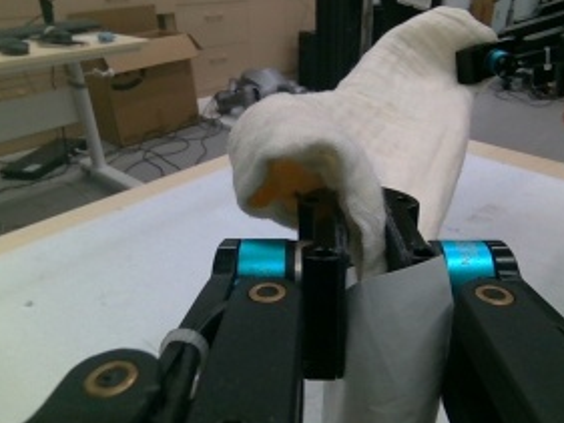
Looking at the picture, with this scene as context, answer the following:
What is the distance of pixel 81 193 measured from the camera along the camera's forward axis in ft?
6.445

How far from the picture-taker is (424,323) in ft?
0.241

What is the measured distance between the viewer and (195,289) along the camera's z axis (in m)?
0.361

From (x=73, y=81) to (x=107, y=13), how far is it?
0.821m

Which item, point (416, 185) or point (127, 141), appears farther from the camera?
point (127, 141)

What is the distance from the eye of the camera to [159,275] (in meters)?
0.379

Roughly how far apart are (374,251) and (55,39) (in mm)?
1736

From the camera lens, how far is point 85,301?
35.6 centimetres

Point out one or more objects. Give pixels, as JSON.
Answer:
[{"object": "cloth", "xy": [386, 135]}]

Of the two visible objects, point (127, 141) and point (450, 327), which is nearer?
point (450, 327)

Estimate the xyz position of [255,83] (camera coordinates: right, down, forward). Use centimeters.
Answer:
(-15.6, -78.2, 265.3)

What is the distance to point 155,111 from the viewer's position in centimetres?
249.1

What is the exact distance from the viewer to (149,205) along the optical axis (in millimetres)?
488

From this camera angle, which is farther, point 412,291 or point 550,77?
point 550,77

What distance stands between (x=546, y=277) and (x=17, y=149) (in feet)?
8.452

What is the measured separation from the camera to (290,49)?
3.404 metres

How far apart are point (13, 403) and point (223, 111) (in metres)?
2.647

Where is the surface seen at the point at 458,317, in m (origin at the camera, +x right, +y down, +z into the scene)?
(0.029, 0.018, 0.071)
